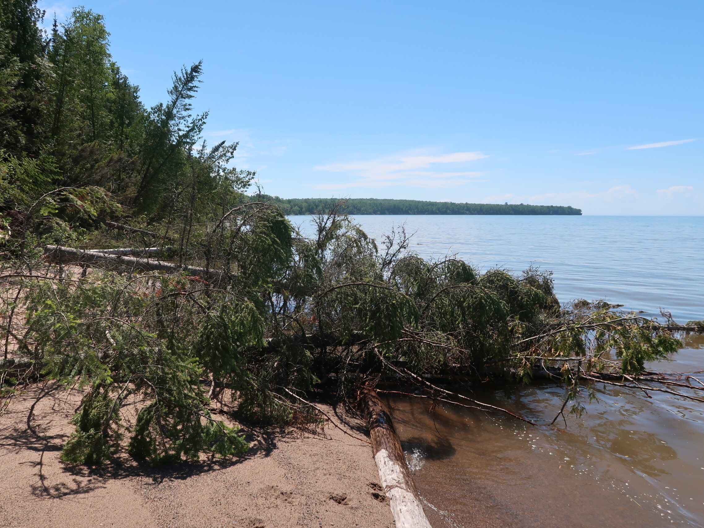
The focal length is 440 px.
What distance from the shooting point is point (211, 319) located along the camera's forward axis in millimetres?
5123

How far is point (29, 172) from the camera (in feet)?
35.2

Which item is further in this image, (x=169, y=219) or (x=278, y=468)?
(x=169, y=219)

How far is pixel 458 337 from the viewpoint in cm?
801

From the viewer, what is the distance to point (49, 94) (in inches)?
641

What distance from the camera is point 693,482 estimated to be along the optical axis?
610 centimetres

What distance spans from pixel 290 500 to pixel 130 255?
8.85 metres

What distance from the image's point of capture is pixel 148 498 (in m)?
3.90

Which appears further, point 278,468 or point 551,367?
point 551,367

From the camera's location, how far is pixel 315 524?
4.00 metres

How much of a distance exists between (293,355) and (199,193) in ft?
23.8

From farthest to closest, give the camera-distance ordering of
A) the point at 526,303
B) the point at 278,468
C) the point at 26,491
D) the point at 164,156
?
the point at 164,156, the point at 526,303, the point at 278,468, the point at 26,491

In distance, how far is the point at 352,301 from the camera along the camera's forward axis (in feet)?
22.6

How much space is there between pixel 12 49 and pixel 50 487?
18922mm

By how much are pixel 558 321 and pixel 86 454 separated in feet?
26.5

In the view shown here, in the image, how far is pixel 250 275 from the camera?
6.26m

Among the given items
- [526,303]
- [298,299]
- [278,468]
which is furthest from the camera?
[526,303]

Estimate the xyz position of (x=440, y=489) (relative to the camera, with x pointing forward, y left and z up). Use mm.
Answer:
(5463, -1098, -2790)

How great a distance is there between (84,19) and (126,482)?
28429 millimetres

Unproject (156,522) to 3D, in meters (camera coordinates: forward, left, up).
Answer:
(3.63, 1.62, -2.14)

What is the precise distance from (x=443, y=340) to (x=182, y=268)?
191 inches

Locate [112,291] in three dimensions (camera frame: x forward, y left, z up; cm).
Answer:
(516, 283, -32)
